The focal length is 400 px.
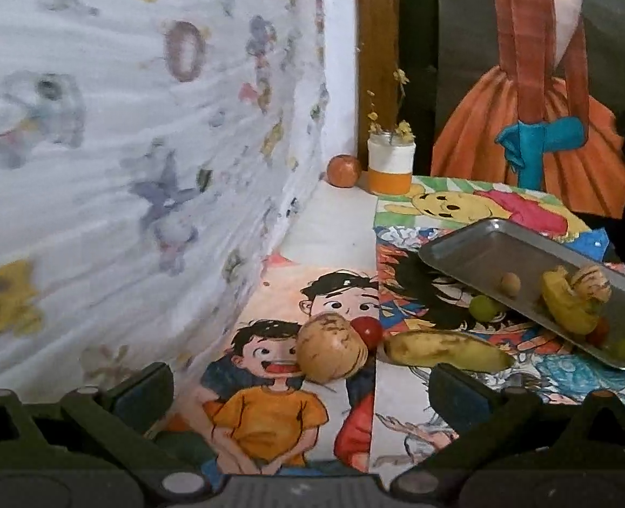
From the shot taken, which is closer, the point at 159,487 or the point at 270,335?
the point at 159,487

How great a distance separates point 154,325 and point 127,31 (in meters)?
0.145

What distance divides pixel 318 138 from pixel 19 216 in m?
0.448

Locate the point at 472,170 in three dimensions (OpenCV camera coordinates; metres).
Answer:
(0.408, -0.215, 0.952)

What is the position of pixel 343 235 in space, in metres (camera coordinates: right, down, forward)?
(0.043, -0.026, 0.551)

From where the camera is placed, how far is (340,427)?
0.259 meters

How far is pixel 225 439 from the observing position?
241 mm

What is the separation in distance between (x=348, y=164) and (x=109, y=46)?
600 mm

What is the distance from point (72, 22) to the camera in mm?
113

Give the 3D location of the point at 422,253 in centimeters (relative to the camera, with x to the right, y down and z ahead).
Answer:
(13.5, -0.2, 48.1)

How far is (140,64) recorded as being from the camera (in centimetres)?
15.7

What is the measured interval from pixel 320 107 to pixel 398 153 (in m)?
0.170

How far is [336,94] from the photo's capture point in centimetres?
73.3

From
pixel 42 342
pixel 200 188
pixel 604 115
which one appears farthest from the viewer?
pixel 604 115

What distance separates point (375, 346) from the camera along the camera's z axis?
1.073ft

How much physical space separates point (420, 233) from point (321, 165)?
0.950 ft

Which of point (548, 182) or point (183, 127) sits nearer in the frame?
point (183, 127)

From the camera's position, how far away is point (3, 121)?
0.095 meters

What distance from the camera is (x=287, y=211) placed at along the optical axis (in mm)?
460

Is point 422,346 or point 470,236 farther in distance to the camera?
point 470,236

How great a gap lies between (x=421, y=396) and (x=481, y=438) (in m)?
0.227

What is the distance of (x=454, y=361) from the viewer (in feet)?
0.993

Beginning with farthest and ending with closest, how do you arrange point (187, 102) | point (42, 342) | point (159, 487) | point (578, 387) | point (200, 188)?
1. point (578, 387)
2. point (200, 188)
3. point (187, 102)
4. point (42, 342)
5. point (159, 487)
